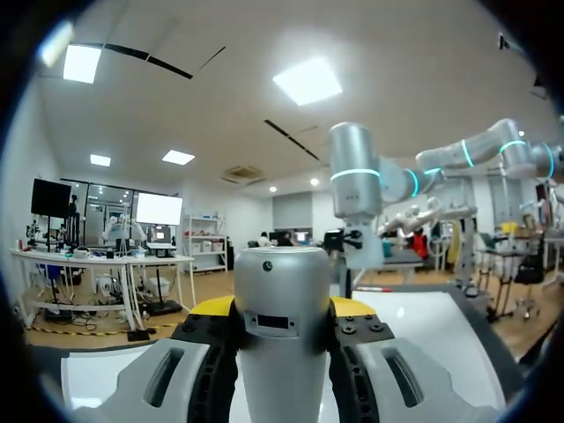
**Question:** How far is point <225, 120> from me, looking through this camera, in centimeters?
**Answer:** Depth: 238.6 cm.

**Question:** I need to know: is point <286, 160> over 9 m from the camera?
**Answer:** Nope

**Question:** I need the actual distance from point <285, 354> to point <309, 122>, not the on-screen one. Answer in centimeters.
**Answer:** Close to 291.4 cm.

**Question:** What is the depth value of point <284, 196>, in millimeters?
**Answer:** The camera is 6186 mm from point <284, 196>.

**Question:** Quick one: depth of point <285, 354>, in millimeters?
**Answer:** Roughly 69 mm from the viewpoint.

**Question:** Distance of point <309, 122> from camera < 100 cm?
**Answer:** Nope

